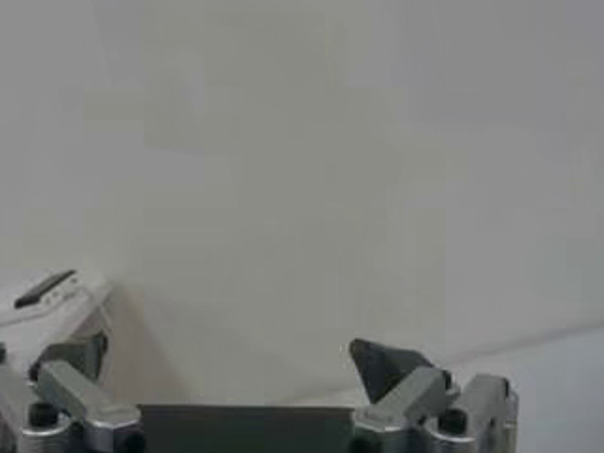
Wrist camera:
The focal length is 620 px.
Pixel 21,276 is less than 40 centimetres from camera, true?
No
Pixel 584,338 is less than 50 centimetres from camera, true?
No
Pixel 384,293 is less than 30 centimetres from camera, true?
No
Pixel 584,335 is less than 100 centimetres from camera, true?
Yes
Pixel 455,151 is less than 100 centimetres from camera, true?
Yes
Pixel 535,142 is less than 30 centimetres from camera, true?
No
